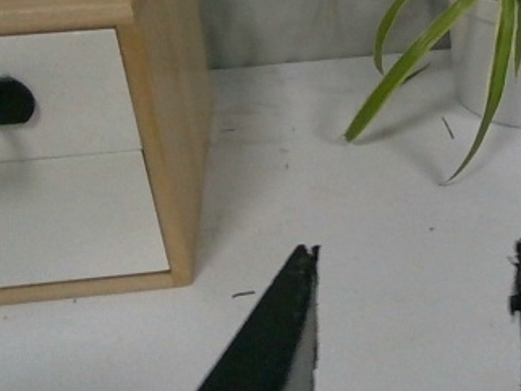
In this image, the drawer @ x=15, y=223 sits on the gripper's left.
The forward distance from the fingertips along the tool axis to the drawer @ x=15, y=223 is 239 millimetres.
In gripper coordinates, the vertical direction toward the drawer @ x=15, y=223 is down.
